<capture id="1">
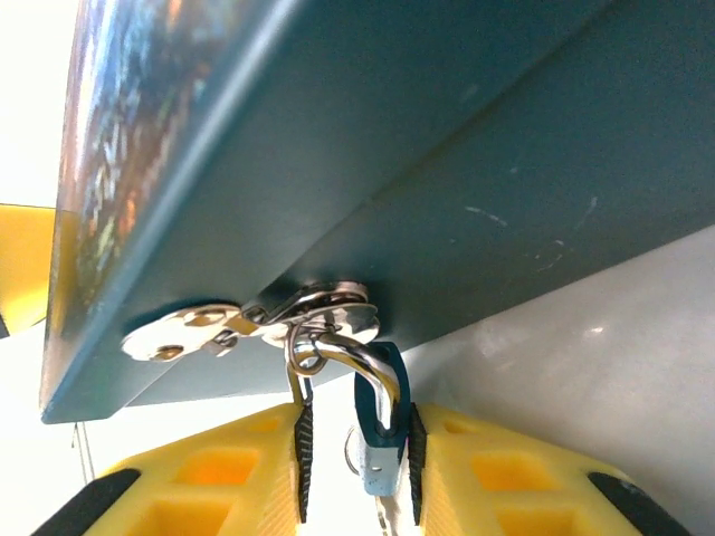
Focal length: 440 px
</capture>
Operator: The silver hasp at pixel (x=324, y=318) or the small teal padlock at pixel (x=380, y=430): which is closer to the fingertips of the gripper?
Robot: the small teal padlock
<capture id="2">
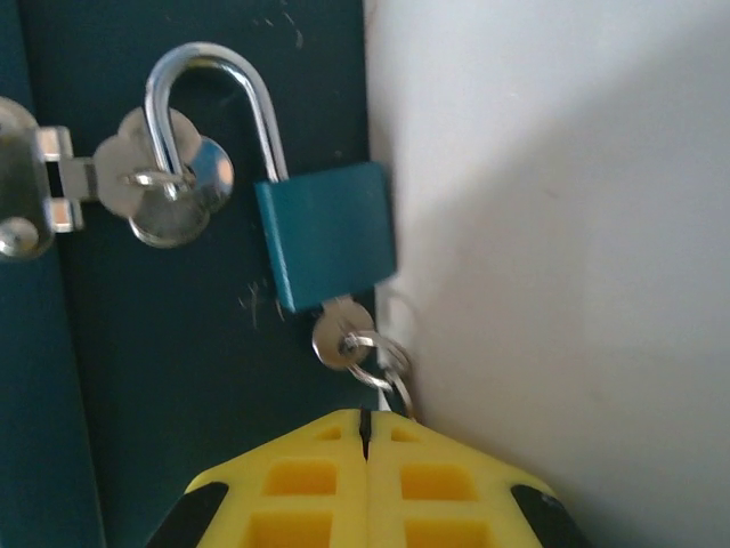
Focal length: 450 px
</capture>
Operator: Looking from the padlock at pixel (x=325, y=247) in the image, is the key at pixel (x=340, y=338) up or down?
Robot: down
